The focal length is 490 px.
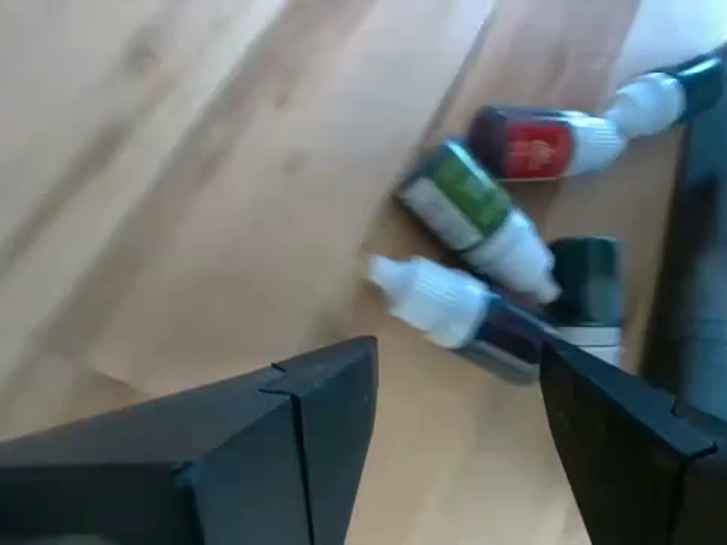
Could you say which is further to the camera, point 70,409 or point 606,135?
point 606,135

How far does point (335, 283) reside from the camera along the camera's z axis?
11.5 centimetres

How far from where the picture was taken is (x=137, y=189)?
0.104 metres

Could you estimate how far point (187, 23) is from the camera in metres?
0.110

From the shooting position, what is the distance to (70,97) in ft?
0.335

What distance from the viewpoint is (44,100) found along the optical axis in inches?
3.96

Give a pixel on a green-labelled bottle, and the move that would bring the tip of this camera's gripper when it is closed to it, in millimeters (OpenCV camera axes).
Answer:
(474,212), offset (3, -32, 3)

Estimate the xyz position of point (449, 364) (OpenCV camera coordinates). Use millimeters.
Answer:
(22, 23, 123)

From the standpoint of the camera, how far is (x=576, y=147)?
12.3 cm

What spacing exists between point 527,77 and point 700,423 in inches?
4.34

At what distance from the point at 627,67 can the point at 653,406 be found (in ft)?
0.432

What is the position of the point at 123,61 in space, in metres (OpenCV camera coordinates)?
(-0.049, -0.043, 0.106)

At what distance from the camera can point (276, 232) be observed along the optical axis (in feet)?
0.368

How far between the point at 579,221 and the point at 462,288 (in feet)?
0.185

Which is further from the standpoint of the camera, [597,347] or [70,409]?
[597,347]

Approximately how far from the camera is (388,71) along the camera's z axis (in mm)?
125

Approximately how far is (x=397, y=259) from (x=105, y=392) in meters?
0.067

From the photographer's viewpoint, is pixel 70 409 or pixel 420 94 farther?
pixel 420 94

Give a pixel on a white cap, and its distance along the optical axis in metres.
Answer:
(455, 309), 0.107 metres
